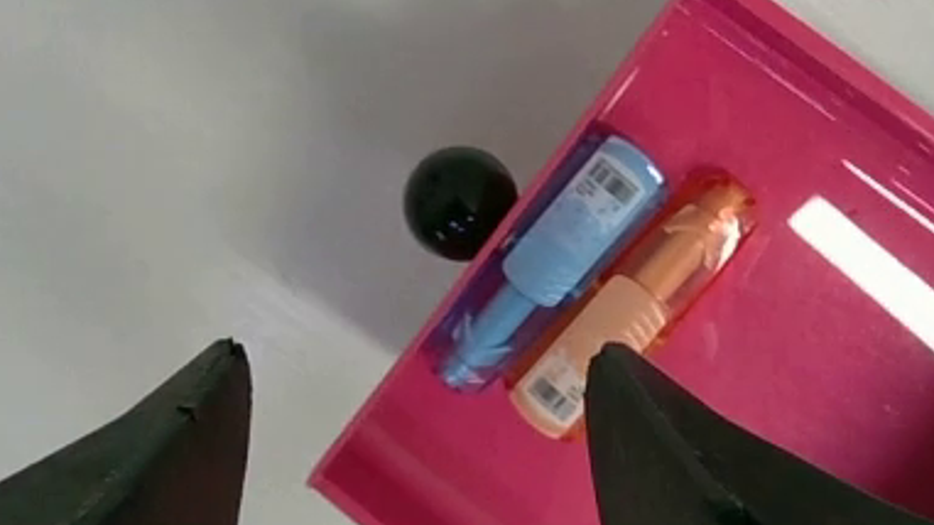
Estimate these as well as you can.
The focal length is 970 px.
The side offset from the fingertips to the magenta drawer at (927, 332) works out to 132 mm to the right.
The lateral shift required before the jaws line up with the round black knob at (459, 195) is 9 mm to the right.
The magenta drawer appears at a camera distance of 251 mm.
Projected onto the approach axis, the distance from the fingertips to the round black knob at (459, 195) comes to 87 mm.
